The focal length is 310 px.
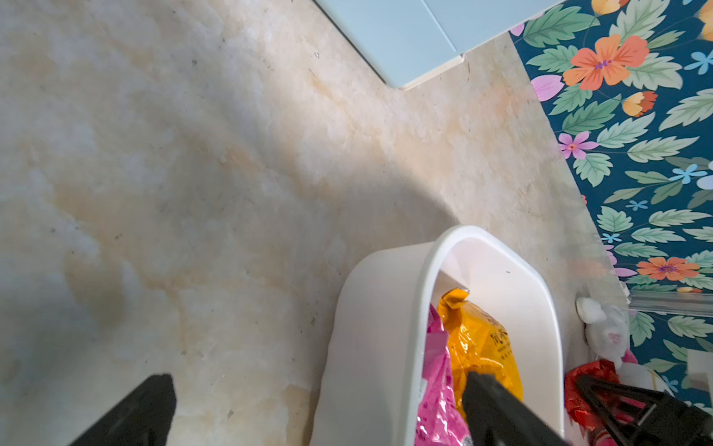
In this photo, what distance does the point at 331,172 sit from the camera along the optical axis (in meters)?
0.179

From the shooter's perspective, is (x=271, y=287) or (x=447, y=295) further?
(x=447, y=295)

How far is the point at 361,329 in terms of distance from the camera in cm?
14.6

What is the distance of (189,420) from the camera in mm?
117

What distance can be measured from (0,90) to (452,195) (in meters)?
0.266

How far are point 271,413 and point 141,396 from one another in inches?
3.05

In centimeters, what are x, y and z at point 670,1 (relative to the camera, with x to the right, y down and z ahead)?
(34.7, -23.1, 37.2)

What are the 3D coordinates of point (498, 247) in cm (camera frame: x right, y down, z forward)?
(7.2, 1.2, 16.8)

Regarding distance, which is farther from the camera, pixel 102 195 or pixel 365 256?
pixel 365 256

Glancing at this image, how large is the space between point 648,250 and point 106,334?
2.855ft

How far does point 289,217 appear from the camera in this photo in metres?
0.157

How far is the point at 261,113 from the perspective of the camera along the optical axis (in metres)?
0.151

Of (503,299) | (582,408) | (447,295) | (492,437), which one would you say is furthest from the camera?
(582,408)

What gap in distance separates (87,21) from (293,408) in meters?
0.173

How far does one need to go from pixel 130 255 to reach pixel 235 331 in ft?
0.168

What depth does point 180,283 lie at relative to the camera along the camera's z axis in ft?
0.391

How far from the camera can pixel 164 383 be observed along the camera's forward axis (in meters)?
0.084

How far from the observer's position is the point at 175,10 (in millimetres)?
126

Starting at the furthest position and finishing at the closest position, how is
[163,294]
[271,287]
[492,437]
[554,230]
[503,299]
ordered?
[554,230] → [503,299] → [271,287] → [163,294] → [492,437]

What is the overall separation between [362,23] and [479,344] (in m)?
0.183

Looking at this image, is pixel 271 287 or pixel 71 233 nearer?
pixel 71 233

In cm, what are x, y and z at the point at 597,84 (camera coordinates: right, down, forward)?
(33.4, -18.2, 46.1)

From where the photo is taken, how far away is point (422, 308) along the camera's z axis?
12.2 cm
